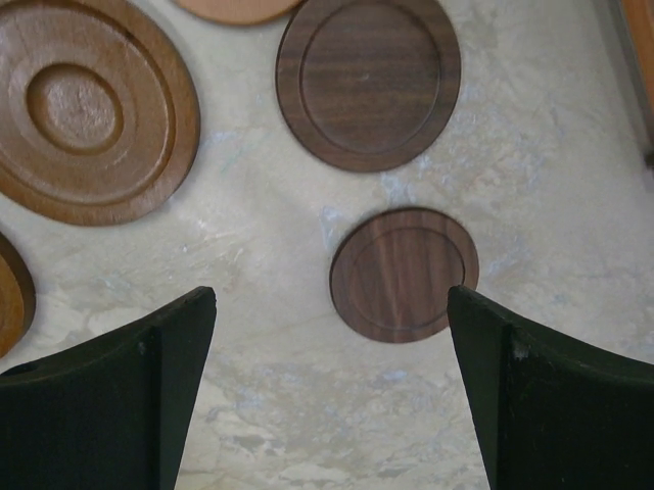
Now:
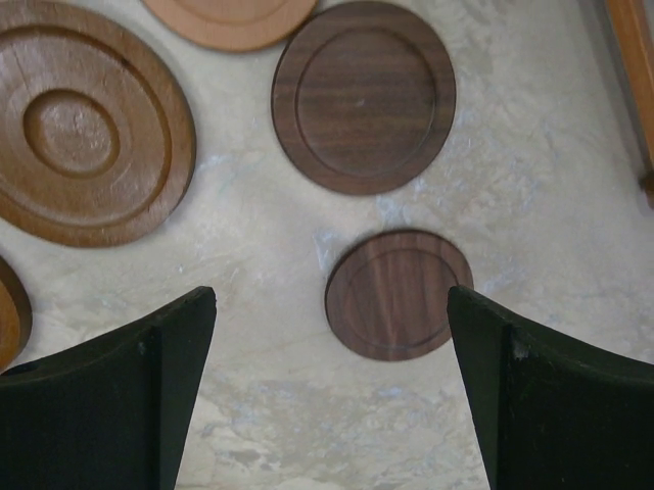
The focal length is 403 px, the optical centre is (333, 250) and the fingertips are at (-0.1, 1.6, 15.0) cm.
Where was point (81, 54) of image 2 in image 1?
[84, 27]
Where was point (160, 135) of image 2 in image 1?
[164, 110]
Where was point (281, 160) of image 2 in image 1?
[286, 137]
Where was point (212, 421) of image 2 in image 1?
[216, 405]
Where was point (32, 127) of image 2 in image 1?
[35, 102]
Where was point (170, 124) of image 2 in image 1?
[174, 99]
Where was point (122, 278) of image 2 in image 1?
[126, 258]
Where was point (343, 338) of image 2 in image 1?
[348, 319]
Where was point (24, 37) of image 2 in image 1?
[26, 9]
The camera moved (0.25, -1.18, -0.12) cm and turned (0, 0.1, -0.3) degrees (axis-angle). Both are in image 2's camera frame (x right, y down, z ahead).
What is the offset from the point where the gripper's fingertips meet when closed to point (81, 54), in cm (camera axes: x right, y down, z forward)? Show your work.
Same point in image 1: (84, 27)
Lens distortion: small
With the camera's turn undone = (84, 27) rotated by (0, -0.1, 0.3) degrees = (84, 25)
Parallax in y = 25 - 54 = -29 px
Pixels from centre = 25 - 250 = -225 px
Depth = (focal length * move down - pixels from centre * move ahead) / parallax = (403 * (-1.18) - (-225) * (-0.12)) / (-29) = (-475.54 - 27) / (-29) = -502.54 / (-29) = 17.3 cm
Right of the camera ≈ -11.0 cm
Down from the camera ≈ -8.6 cm
From the fingertips = (right, down, depth) - fingertips = (-11.0, -8.6, 17.3) - (-0.1, 1.6, 15.0) = (-10.9, -10.2, 2.3) cm
Between the fingers? no
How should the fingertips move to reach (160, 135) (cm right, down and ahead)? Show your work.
Same point in image 1: (164, 110)
Lens distortion: small
With the camera's turn undone = (164, 110) rotated by (0, -0.1, 0.3) degrees = (164, 109)
Parallax in y = 109 - 135 = -26 px
Pixels from centre = 109 - 250 = -141 px
Depth = (focal length * move down - pixels from centre * move ahead) / parallax = (403 * (-1.18) - (-141) * (-0.12)) / (-26) = (-475.54 - 16.92) / (-26) = -492.46 / (-26) = 18.9 cm
Right of the camera = (x - centre x) * depth / focal length = (160 - 333) * 18.9 / 403 = -8.1 cm
Down from the camera = (y - centre y) * depth / focal length = (135 - 250) * 18.9 / 403 = -5.4 cm
From the fingertips = (right, down, depth) - fingertips = (-8.1, -5.4, 18.9) - (-0.1, 1.6, 15.0) = (-8.0, -7.0, 3.9) cm
Between the fingers? no
